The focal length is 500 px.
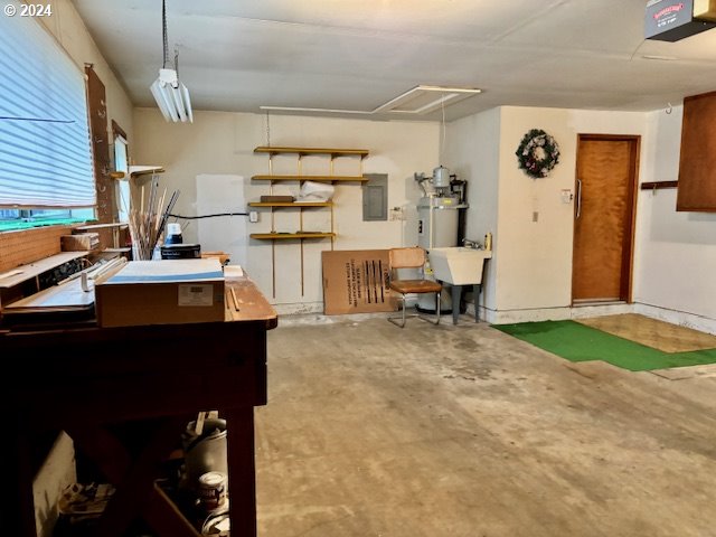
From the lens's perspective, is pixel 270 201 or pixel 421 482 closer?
pixel 421 482

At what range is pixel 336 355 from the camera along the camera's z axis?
4.52 m

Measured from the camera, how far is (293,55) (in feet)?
11.5

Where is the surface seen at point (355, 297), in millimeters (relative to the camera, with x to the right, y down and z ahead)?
(-34, 343, 6055)

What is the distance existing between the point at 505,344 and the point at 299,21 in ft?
11.1

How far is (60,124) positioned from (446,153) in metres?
4.90

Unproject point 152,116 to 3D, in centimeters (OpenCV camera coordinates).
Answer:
(-221, -163, 541)

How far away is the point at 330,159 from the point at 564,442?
13.7 feet

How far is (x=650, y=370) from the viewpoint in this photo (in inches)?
159

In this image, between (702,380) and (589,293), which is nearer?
(702,380)

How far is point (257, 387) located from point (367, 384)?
2.40 meters

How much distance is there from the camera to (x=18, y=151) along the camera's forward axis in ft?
5.60

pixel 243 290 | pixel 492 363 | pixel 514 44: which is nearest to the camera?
pixel 243 290

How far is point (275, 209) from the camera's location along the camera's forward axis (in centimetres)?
589

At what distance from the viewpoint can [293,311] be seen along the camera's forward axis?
6012 millimetres

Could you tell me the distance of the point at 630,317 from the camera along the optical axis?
19.3 feet

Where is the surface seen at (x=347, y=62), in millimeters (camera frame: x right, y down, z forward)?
(-78, -1511, 3686)

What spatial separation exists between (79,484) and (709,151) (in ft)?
18.5

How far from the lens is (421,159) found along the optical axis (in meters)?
6.35

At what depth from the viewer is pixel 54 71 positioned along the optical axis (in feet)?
7.03

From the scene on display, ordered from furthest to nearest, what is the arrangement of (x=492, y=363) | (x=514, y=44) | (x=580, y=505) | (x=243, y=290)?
(x=492, y=363) → (x=514, y=44) → (x=580, y=505) → (x=243, y=290)

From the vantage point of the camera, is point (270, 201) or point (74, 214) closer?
point (74, 214)

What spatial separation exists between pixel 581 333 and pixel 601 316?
37.8 inches
